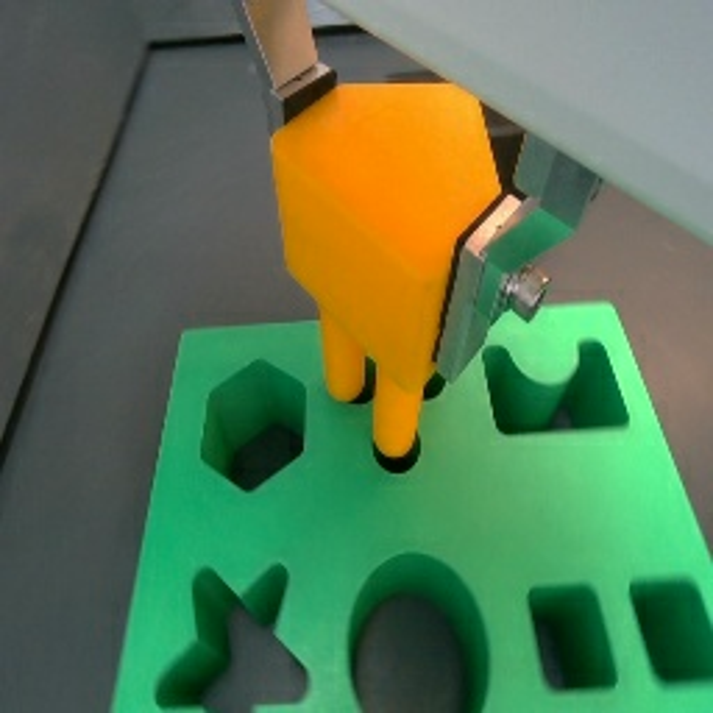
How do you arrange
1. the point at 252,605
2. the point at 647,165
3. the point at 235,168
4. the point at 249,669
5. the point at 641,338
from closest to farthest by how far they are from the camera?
the point at 647,165 → the point at 252,605 → the point at 249,669 → the point at 641,338 → the point at 235,168

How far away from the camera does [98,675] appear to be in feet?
0.672

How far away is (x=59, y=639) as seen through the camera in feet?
0.697

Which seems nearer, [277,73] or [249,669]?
[277,73]

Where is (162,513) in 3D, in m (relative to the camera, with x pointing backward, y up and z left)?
(-0.187, -0.050, 0.080)

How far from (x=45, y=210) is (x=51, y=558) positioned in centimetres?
19.3

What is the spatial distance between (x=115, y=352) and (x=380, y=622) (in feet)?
0.697

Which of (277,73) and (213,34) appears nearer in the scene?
(277,73)

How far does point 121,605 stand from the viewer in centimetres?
21.8

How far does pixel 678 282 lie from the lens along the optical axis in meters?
0.293

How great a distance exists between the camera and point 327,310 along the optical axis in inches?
5.91

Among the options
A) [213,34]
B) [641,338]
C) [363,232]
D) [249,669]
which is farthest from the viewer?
[213,34]

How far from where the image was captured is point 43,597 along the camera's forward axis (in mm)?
222

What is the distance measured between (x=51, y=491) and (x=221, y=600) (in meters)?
0.122

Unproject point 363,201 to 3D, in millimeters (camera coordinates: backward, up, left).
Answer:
(-119, 32, -4)

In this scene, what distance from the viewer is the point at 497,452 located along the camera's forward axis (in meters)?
0.192

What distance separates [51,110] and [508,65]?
38.7 centimetres

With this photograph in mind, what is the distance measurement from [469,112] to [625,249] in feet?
0.767

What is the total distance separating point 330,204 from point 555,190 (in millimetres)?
57

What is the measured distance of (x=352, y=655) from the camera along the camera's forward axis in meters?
0.186

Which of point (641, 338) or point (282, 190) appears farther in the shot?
point (641, 338)

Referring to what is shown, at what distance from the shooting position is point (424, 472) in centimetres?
19.0

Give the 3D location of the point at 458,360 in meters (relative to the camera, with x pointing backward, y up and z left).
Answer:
(-0.125, 0.000, -0.032)
